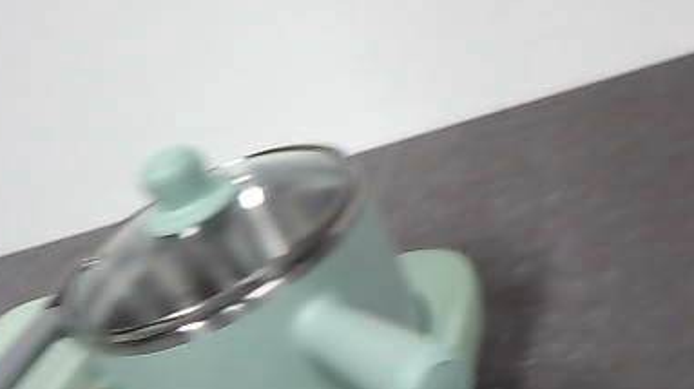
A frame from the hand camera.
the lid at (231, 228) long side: 0.143 m
